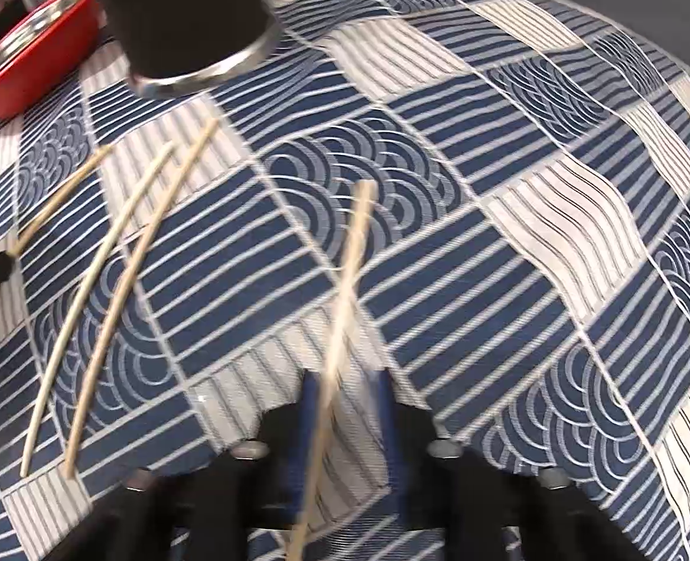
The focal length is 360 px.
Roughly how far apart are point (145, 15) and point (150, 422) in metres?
0.203

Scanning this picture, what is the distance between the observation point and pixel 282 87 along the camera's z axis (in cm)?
18.3

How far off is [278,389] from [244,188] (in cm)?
9.0

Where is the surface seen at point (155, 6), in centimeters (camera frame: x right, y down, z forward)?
(-9.8, -14.6, 13.1)

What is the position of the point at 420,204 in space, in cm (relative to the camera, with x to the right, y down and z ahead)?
(3.3, -3.3, 15.4)

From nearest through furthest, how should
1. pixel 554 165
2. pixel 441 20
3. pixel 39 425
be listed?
pixel 39 425 < pixel 554 165 < pixel 441 20

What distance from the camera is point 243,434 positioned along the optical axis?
0.122 metres

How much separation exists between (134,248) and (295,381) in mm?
98

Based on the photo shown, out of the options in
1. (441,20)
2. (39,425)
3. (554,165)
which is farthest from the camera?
(441,20)

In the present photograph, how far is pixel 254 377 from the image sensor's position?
0.424 feet

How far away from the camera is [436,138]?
16.8 cm

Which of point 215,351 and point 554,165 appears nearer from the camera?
point 215,351

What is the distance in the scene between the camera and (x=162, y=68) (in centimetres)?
17.3

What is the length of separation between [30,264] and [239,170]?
13.6 centimetres

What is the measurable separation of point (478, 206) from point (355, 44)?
136mm

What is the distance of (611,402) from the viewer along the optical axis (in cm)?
12.1

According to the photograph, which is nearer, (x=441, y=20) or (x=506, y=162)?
(x=506, y=162)

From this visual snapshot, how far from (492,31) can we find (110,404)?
329 mm

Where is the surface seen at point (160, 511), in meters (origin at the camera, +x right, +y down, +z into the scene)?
(-0.040, 0.049, 0.059)

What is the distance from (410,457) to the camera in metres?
0.078

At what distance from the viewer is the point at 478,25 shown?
8.34 inches

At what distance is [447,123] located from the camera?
0.172 metres

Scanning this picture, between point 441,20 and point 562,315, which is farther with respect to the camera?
point 441,20
